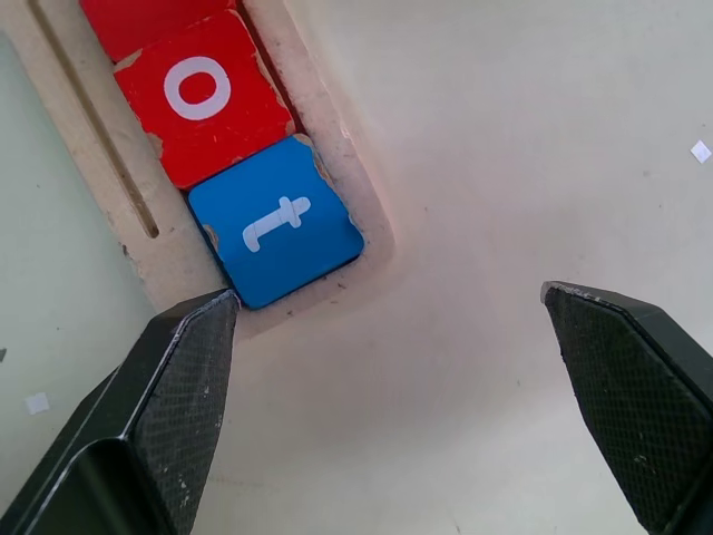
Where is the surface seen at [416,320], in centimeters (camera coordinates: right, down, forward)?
(1.7, 1.4, 11.2)

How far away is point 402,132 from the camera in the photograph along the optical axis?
0.362ft

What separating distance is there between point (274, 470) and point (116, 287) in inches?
2.34

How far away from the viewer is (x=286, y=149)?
0.10 m

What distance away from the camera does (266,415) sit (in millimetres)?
108

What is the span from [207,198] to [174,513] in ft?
0.21

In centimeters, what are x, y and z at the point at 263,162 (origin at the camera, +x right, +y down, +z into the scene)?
(-2.0, -2.5, 10.3)

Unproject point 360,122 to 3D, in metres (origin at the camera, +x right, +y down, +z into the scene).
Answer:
(0.002, -0.036, 0.109)

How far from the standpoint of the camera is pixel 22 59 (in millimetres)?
100

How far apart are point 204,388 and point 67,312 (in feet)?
0.17

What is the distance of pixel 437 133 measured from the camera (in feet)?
0.37

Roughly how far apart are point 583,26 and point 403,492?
0.432 feet

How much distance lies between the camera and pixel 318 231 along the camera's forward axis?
0.346ft

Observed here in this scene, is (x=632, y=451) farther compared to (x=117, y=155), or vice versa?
(x=117, y=155)

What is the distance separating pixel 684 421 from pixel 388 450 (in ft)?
0.23

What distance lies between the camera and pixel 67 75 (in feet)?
0.33

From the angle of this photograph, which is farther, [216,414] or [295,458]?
[295,458]

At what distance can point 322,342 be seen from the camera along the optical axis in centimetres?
11.0

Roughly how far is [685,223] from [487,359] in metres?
0.07

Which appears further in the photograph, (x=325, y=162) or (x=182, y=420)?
(x=325, y=162)

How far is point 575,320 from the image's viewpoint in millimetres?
90
